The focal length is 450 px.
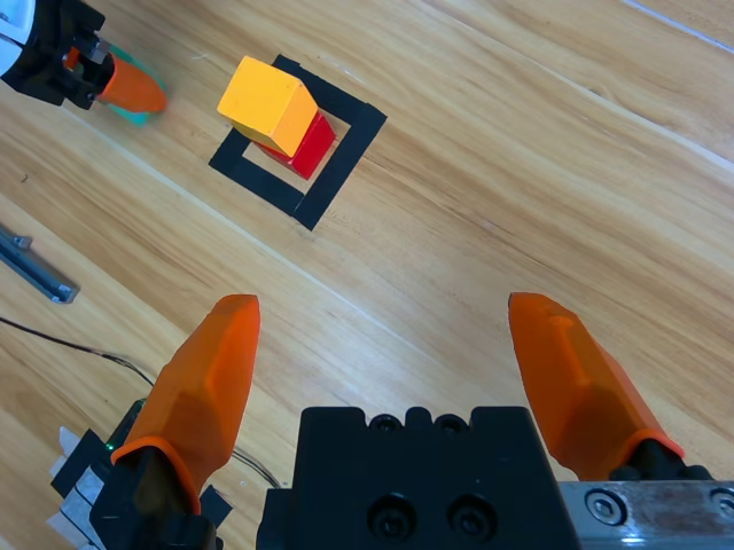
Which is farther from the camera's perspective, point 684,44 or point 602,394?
point 684,44

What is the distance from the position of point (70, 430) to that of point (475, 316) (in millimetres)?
330

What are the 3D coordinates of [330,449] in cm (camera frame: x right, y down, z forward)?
(-0.6, 2.8, 7.6)

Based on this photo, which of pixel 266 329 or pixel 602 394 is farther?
pixel 266 329

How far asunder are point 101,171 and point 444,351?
12.29 inches

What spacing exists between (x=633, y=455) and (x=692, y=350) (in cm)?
25.7

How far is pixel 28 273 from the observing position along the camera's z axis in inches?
14.14

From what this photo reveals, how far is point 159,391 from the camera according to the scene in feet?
0.32

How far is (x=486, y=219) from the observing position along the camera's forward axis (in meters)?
0.32

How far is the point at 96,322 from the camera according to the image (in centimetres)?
35.9

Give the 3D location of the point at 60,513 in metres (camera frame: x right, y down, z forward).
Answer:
(-0.243, 0.182, 0.352)

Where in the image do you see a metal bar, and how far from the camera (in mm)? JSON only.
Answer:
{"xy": [34, 272], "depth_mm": 358}

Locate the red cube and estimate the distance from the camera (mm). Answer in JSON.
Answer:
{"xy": [312, 142], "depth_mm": 308}

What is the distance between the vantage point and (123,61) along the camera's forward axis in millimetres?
306

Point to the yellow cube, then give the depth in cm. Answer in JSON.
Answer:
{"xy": [265, 103], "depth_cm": 26.3}

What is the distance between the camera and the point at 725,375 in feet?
0.95

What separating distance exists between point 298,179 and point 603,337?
24.4 centimetres

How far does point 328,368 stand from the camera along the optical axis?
0.33 m

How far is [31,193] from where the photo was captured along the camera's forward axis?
1.237 ft

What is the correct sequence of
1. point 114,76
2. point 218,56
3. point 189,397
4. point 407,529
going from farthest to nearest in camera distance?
point 218,56, point 114,76, point 189,397, point 407,529
